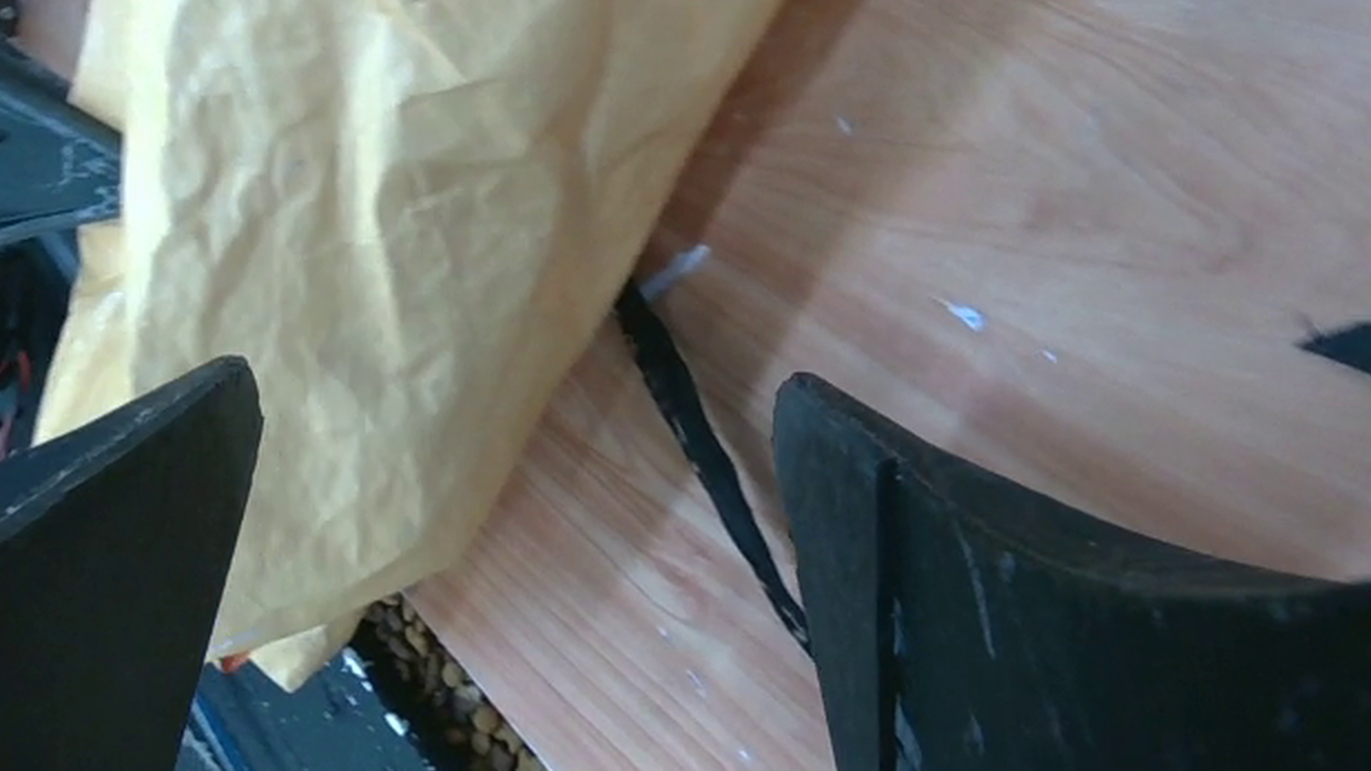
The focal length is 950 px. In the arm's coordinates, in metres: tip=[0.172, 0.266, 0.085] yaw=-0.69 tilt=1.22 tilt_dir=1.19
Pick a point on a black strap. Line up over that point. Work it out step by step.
Black strap: pixel (647, 337)
Going straight down, the gripper lands at: (741, 409)
Offset right in the picture ~ -0.022 m
Offset up in the picture ~ 0.017 m
Picture right, in the arm's axes = (cos(yaw), sin(yaw)) = (cos(-0.69), sin(-0.69)) = (0.771, -0.637)
Picture up, in the arm's axes = (-sin(yaw), cos(yaw)) = (0.637, 0.771)
Move = offset right * picture right + offset up * picture up = -0.022 * (0.771, -0.637) + 0.017 * (0.637, 0.771) = (-0.006, 0.027) m
New position = tip + move = (0.172, 0.266) + (-0.006, 0.027) = (0.166, 0.293) m
Length of the move = sqrt((-0.006)**2 + 0.027**2) = 0.028 m
Lined up already (within 0.02 m)? 0.028 >= 0.02, so no
